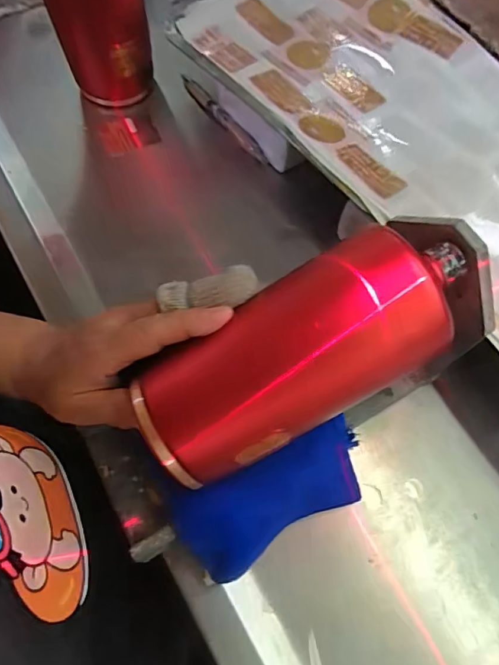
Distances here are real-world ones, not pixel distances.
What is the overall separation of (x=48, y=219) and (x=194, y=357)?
0.257 meters

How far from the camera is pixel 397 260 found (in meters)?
0.235

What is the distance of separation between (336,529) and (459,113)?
350 mm

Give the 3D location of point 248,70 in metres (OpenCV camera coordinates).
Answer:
(0.001, -0.233, 0.408)

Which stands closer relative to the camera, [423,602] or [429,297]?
[429,297]

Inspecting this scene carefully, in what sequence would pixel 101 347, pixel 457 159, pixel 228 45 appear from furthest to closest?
pixel 228 45 → pixel 457 159 → pixel 101 347

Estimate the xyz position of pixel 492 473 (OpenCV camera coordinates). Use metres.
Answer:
(0.185, 0.108, 0.329)

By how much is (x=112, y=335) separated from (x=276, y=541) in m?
0.177

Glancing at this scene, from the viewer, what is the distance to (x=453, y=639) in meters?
0.276

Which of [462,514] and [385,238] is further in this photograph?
[462,514]

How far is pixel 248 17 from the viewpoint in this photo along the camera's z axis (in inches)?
16.96

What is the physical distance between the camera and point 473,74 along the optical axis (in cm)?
38.5

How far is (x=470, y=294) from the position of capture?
264 mm

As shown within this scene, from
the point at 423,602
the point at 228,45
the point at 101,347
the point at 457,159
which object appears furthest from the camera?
the point at 228,45

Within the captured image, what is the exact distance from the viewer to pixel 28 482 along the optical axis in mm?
277

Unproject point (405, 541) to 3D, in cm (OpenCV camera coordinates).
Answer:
(10.8, 14.4, 30.0)

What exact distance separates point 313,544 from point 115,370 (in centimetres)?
17.6

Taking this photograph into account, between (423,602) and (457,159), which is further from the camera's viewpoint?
(457,159)

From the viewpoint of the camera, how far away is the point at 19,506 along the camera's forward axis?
259 mm

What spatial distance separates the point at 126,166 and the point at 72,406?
0.271m

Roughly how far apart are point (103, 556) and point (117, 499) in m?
0.067

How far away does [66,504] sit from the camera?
297 mm

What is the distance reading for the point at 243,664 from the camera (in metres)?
0.271
